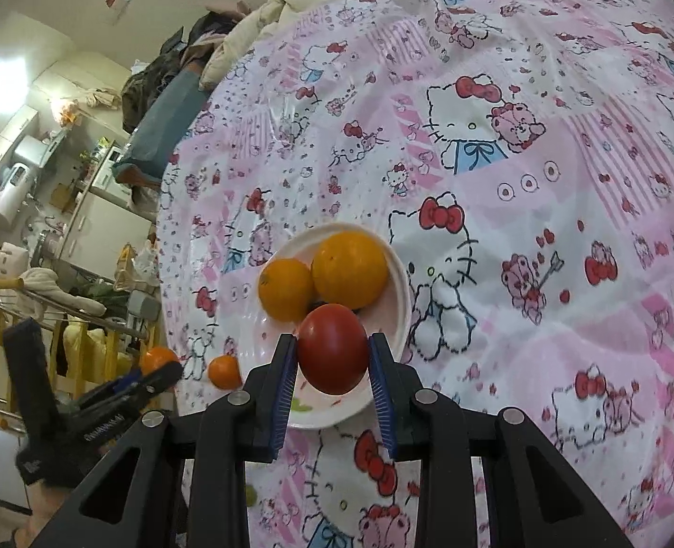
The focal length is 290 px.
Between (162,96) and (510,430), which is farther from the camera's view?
(162,96)

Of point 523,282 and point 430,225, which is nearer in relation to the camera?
point 523,282

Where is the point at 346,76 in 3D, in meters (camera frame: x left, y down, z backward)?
(-0.015, -0.301, -0.376)

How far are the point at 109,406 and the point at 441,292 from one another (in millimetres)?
254

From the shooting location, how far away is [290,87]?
43.1 centimetres

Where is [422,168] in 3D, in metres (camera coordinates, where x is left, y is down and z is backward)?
(-0.082, -0.101, -0.260)

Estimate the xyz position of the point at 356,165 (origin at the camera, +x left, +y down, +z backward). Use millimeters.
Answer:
(-22, -124, -317)

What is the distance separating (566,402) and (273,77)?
2.174 feet

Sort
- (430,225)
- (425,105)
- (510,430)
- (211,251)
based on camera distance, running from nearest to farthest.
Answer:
1. (510,430)
2. (430,225)
3. (425,105)
4. (211,251)

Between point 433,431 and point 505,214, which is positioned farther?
point 505,214

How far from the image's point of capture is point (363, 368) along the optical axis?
119 mm

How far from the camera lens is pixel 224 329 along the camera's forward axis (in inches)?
14.07

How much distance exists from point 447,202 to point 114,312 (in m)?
2.46

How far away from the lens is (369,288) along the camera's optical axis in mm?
228

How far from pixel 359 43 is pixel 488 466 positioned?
19.97 inches

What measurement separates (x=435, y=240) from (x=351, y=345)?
0.14 metres

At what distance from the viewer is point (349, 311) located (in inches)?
5.06

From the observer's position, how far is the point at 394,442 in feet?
0.21

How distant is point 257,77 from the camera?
54.0cm

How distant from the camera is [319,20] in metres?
0.47

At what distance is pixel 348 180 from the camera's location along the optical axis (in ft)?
1.04

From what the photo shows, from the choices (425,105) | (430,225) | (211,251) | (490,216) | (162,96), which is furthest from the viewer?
(162,96)

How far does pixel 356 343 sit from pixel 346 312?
1.5 centimetres
